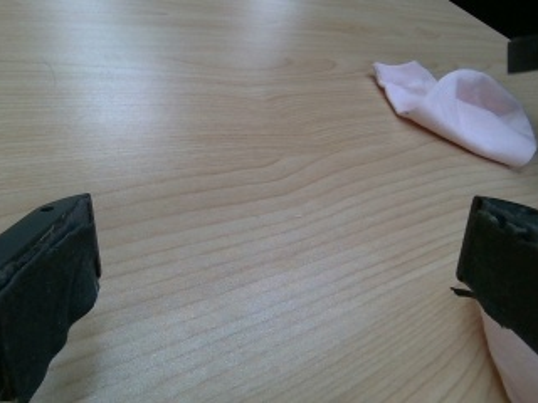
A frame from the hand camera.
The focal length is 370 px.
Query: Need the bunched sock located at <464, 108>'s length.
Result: 0.125 meters
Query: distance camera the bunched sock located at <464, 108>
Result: 0.260 meters
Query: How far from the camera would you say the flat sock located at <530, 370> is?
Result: 0.108 meters
